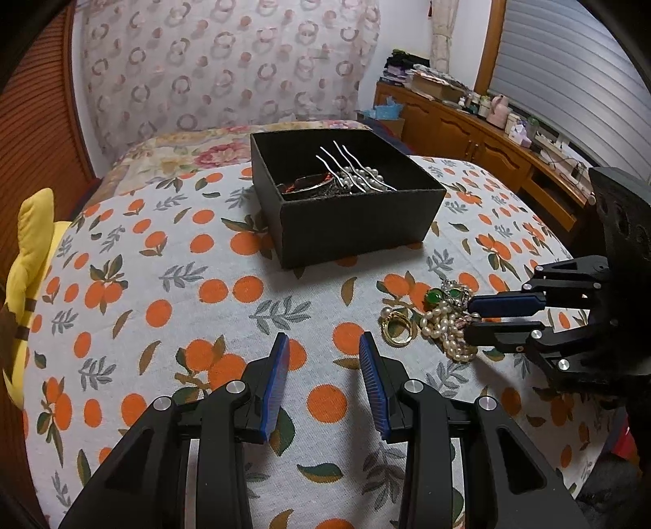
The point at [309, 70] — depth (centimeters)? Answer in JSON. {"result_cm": 145.5}
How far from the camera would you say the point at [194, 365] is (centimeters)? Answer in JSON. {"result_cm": 12.3}
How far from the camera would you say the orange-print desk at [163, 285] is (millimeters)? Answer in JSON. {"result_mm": 153}
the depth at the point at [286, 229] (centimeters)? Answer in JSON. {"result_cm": 14.3}
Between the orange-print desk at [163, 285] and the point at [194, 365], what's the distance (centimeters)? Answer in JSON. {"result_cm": 6.8}
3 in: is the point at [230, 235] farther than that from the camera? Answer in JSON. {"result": true}
